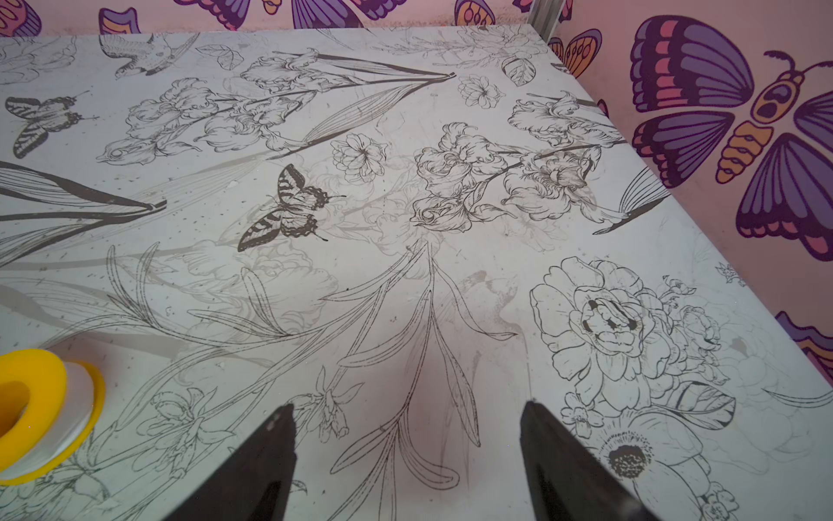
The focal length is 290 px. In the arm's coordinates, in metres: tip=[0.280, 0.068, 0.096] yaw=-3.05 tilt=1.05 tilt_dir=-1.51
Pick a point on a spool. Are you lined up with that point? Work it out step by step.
Spool: at (73, 398)
Going straight down, the gripper lands at: (402, 441)
Gap right in the image ~ -0.174 m
Gap up in the image ~ 0.015 m
Image right, in the arm's axes = (cos(yaw), sin(yaw)) = (cos(-3.05), sin(-3.05)) = (-0.996, -0.091)
Image up, in the arm's axes = (-sin(yaw), cos(yaw)) = (0.091, -0.996)
Move = gap right * image right + gap up * image up = -0.174 * (-0.996, -0.091) + 0.015 * (0.091, -0.996) = (0.175, 0.001) m
New position = tip + move = (0.280, 0.068) + (0.175, 0.001) = (0.455, 0.069) m
Distance to move = sqrt(0.175**2 + 0.001**2) = 0.175 m
Lined up (within 0.02 m)? 0.175 >= 0.02, so no
